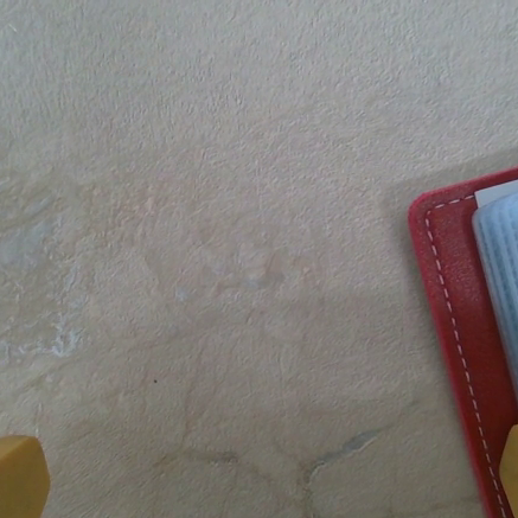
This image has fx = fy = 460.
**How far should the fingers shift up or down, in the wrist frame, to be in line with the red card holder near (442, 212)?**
up by 4.3 centimeters

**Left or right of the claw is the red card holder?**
right

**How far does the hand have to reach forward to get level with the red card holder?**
about 2.4 centimeters

